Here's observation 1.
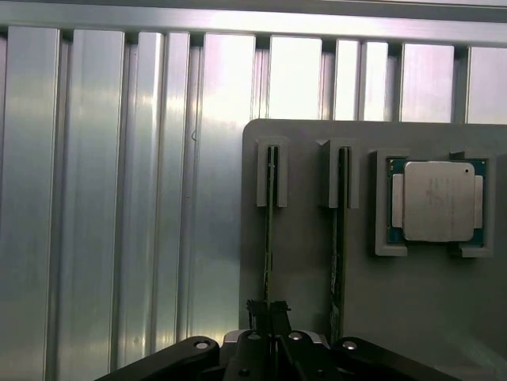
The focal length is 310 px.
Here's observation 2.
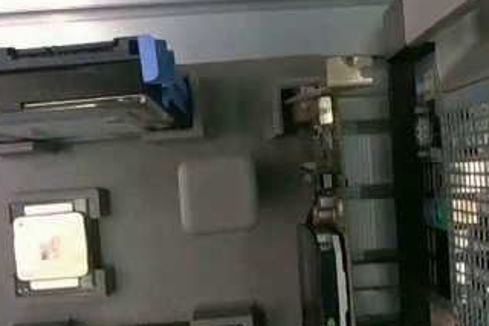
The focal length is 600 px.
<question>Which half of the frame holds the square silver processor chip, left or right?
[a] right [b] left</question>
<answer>b</answer>
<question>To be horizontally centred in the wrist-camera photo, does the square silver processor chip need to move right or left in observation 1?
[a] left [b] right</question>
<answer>a</answer>
